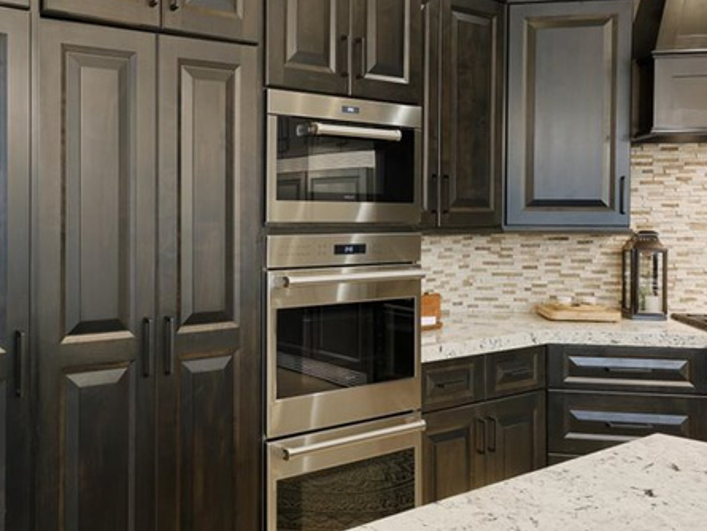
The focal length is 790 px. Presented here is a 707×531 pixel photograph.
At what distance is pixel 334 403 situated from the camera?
8.73 ft

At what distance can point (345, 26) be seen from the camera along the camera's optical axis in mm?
2597

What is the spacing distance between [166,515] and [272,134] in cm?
114

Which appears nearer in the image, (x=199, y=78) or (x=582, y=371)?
(x=199, y=78)

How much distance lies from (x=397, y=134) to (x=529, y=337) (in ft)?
3.91

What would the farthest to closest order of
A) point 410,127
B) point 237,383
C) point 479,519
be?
point 410,127
point 237,383
point 479,519

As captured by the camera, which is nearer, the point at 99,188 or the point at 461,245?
the point at 99,188

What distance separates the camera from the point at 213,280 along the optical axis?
89.8 inches

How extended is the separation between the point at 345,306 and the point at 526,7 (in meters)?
1.89

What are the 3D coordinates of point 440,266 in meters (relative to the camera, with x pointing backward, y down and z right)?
(-4.01, -0.01, 0.41)

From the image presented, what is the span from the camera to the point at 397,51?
9.17 feet

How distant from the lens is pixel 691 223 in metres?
4.18

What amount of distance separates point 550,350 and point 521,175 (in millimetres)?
801

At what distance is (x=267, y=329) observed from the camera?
7.99ft

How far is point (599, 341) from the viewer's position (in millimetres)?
3561

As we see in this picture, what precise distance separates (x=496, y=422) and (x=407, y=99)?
140 centimetres

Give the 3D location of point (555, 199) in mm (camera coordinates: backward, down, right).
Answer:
(-3838, -315, 904)

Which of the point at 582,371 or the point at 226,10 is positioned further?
the point at 582,371

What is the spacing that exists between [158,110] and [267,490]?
3.93ft

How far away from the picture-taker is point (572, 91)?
3798mm

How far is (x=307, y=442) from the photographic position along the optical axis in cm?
258

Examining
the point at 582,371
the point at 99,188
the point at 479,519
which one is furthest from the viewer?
the point at 582,371

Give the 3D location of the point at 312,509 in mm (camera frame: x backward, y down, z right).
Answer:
(-2609, 773, -145)
